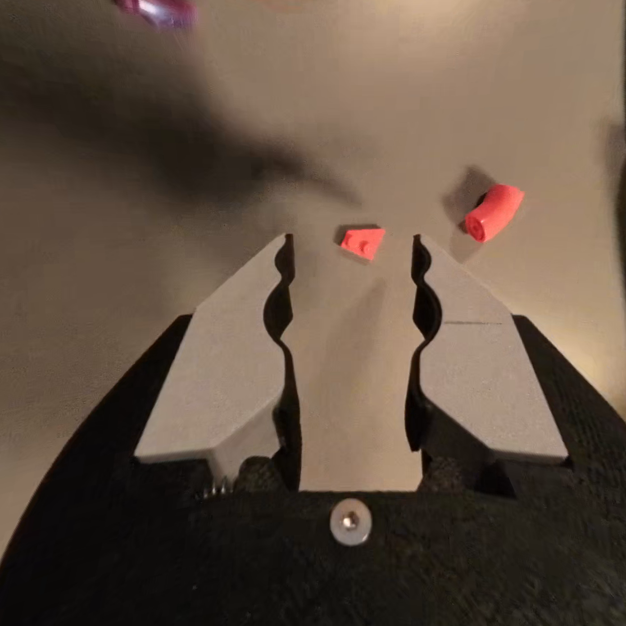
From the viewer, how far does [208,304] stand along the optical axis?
101 mm

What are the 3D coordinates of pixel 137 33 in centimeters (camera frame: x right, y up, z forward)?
(-6.7, 11.0, 13.8)

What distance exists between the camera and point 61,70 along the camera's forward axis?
0.139 meters

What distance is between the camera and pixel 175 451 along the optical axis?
0.228 feet

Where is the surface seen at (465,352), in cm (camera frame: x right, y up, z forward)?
(3.5, -0.8, 8.0)

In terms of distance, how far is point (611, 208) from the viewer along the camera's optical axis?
17.2cm

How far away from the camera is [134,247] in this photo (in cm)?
15.8

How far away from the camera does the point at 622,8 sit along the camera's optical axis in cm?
14.8

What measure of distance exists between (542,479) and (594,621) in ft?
0.061

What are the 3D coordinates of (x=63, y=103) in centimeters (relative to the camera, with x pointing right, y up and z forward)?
(-9.4, 8.2, 14.2)

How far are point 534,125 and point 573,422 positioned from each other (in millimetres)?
161

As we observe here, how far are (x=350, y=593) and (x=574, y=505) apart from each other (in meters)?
0.036

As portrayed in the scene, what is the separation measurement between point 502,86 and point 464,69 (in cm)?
2.1

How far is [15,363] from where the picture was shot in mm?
164

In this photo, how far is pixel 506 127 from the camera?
0.158 metres

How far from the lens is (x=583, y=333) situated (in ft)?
0.614
